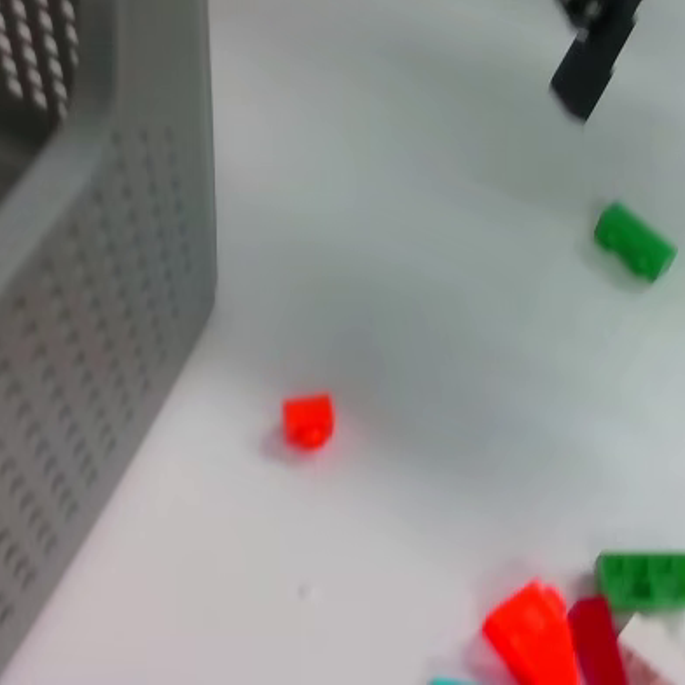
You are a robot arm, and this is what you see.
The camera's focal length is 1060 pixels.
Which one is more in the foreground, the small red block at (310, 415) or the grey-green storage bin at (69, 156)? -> grey-green storage bin
